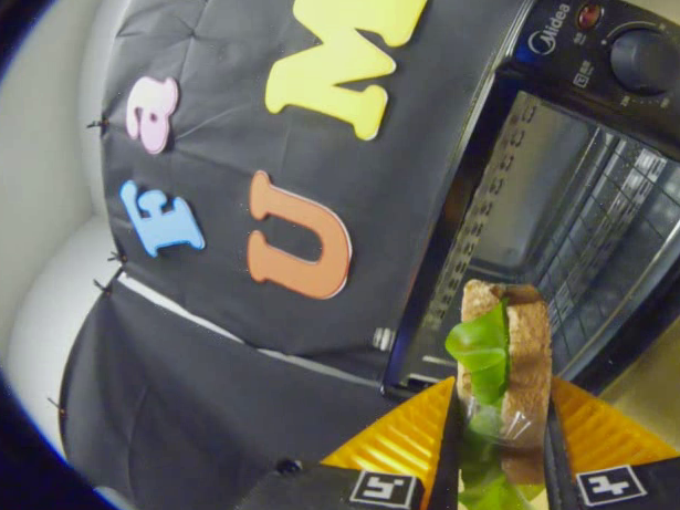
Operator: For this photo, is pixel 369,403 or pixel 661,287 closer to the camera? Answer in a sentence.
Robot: From the camera's viewpoint, the closer of pixel 369,403 and pixel 661,287 is pixel 661,287.
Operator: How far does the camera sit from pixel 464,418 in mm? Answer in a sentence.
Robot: The distance from the camera to pixel 464,418 is 107 mm.
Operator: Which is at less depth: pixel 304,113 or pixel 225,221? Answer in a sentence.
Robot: Of pixel 225,221 and pixel 304,113, the one nearer the lens is pixel 304,113.
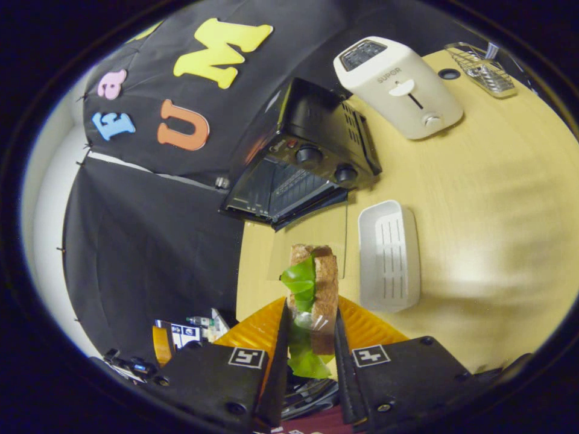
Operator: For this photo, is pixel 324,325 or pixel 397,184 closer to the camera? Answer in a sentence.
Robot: From the camera's viewpoint, the closer of pixel 324,325 and pixel 397,184 is pixel 324,325.
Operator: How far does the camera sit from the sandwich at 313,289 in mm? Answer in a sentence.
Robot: The distance from the camera to the sandwich at 313,289 is 110 mm.
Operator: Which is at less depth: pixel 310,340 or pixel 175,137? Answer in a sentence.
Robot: Of pixel 175,137 and pixel 310,340, the one nearer the lens is pixel 310,340.
